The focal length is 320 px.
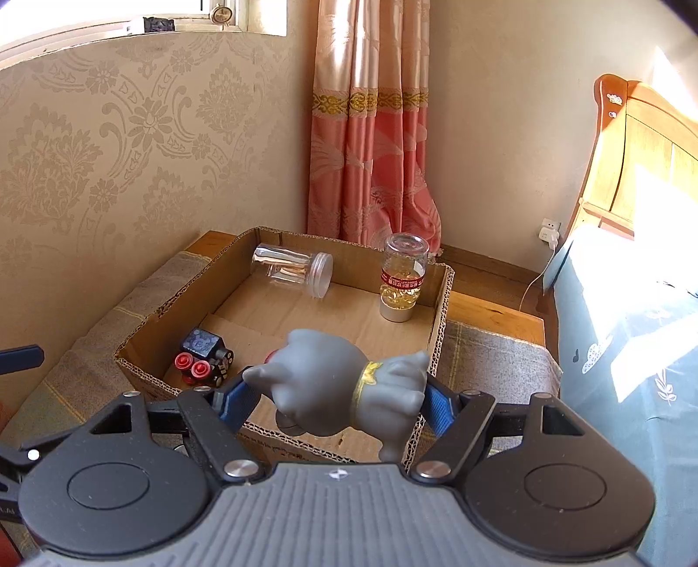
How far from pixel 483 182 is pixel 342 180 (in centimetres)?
70.2

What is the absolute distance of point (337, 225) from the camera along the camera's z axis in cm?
92.5

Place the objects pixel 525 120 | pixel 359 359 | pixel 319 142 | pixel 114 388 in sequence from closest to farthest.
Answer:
pixel 359 359 → pixel 114 388 → pixel 319 142 → pixel 525 120

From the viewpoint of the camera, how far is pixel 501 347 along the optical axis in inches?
13.87

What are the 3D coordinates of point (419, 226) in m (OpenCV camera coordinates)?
(0.299, -0.267, 1.150)

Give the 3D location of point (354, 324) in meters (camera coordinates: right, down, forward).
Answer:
(0.019, 0.028, 0.360)

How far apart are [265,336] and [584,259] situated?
3.457ft

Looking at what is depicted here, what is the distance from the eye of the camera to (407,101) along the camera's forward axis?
0.84 meters

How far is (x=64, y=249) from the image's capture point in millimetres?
291

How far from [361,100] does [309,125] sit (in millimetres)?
174

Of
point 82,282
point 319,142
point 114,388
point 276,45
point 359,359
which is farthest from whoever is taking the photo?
point 319,142

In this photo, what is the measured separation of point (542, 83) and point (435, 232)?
2.523 ft

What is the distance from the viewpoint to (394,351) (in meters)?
0.33

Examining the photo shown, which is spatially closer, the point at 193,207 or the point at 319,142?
the point at 193,207

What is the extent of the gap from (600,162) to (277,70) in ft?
3.53

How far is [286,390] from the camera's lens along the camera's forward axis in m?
0.11

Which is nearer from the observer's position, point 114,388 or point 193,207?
point 114,388

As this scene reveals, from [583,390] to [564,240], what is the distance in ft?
2.27

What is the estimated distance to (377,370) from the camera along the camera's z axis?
0.391ft

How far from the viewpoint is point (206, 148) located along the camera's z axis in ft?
1.59

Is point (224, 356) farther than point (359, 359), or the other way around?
point (224, 356)

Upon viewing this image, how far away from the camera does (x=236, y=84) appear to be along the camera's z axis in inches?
19.01

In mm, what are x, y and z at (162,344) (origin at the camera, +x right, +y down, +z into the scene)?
(-173, 45, 286)
